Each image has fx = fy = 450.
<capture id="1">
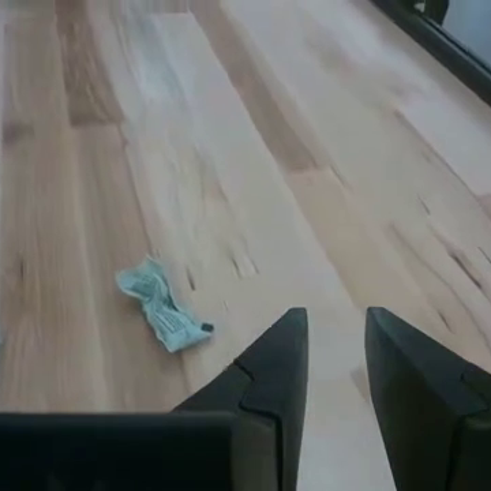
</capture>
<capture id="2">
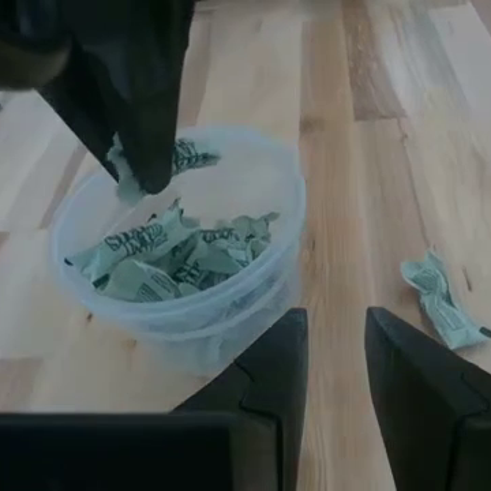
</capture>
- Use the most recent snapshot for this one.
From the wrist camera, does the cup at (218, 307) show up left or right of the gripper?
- left
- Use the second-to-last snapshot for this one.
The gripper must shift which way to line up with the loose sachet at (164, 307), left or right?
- left
